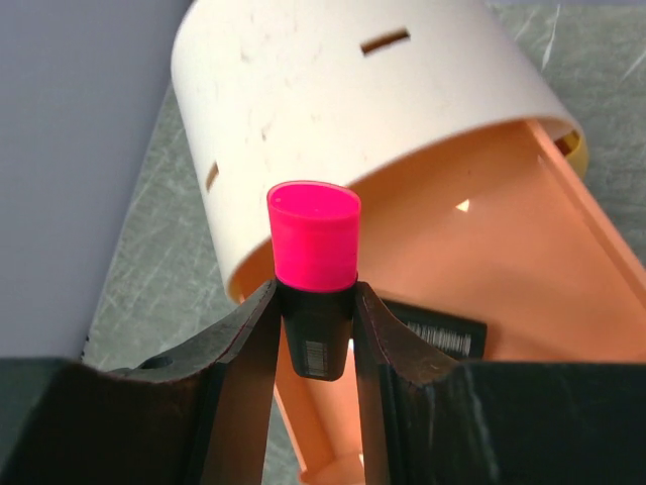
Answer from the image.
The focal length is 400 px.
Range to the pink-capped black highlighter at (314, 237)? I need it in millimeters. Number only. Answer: 111
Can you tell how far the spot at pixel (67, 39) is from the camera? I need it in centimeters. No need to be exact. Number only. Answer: 56
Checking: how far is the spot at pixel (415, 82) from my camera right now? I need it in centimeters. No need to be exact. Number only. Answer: 17
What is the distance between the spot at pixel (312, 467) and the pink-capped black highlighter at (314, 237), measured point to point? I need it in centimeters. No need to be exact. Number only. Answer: 17
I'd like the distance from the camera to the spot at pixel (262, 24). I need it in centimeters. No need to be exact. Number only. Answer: 20
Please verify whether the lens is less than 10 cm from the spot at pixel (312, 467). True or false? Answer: False
